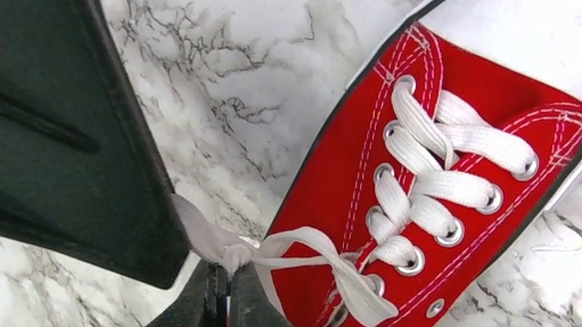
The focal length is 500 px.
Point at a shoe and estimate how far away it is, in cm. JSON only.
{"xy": [461, 136], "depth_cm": 16.4}
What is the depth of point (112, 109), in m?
0.102
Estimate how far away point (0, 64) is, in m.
0.094
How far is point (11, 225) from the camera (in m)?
0.100
